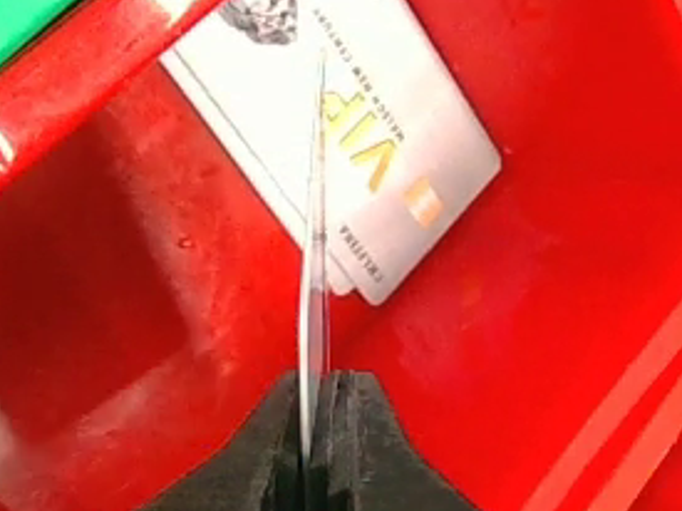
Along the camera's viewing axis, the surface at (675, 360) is 7.3 inches out.
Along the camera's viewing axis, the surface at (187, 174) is 8.2 inches out.
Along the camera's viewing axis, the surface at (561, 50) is 8.0 inches out.
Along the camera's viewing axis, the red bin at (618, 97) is 7.9 inches out.
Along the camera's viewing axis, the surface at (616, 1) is 7.2 inches out.
